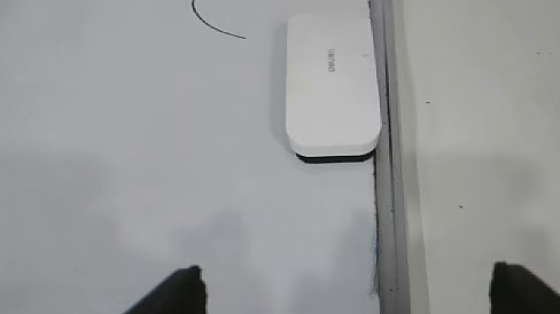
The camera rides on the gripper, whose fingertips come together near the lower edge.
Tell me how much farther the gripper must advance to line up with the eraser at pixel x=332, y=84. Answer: Something like 0.258 meters.
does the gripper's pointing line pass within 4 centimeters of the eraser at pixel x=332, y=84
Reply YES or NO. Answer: YES
